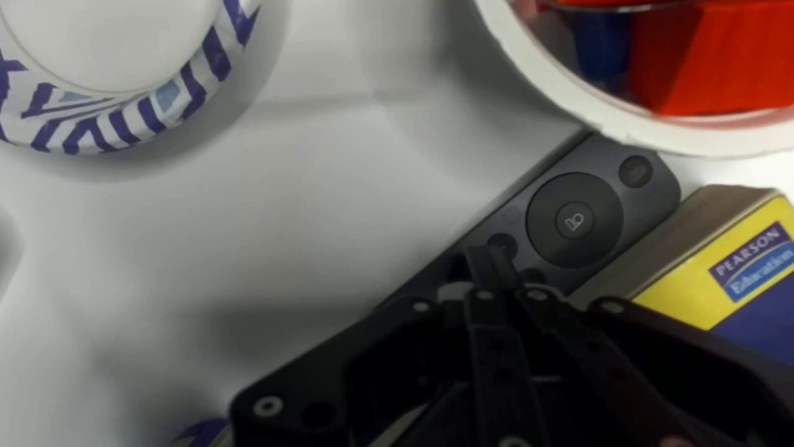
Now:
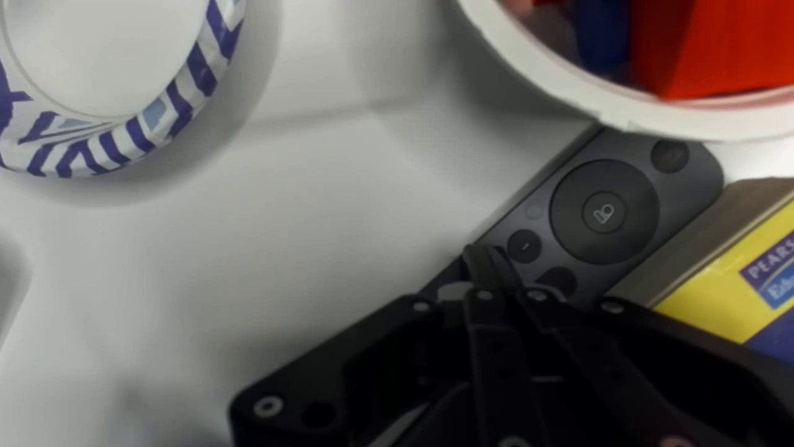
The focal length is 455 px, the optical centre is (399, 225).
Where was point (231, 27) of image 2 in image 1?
[248, 14]
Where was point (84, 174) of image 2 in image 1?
[91, 151]
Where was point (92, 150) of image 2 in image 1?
[101, 129]
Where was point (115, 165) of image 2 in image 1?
[125, 145]
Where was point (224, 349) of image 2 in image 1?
[224, 325]
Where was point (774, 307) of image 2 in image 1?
[735, 300]
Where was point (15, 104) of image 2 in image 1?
[10, 74]
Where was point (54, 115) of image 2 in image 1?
[52, 87]
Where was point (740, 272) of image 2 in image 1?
[709, 270]
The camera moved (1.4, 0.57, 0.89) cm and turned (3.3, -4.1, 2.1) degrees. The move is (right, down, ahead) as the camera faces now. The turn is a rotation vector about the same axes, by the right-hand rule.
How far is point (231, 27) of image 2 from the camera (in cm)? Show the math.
Match in image 1: (248, 14)
Lens distortion: small
With the camera's turn undone = (248, 14) rotated by (-3.3, 4.1, -2.1) degrees = (280, 54)
Shift in x = 280 - 231 = 49 px
Pixels from centre = 280 - 399 = -119 px
Depth = (focal length * move right - pixels from centre * move ahead) / shift = (455 * 1.4 - (-119) * 0.89) / 49 = (637 - (-105.91)) / 49 = 742.91 / 49 = 15.2 cm
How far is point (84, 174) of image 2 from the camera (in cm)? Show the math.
Match in image 1: (91, 151)
Lens distortion: small
With the camera's turn undone = (91, 151) rotated by (-3.3, 4.1, -2.1) degrees = (136, 190)
Shift in x = 136 - 84 = 52 px
Pixels from centre = 136 - 399 = -263 px
Depth = (focal length * move right - pixels from centre * move ahead) / shift = (455 * 1.4 - (-263) * 0.89) / 52 = (637 - (-234.07)) / 52 = 871.07 / 52 = 16.8 cm
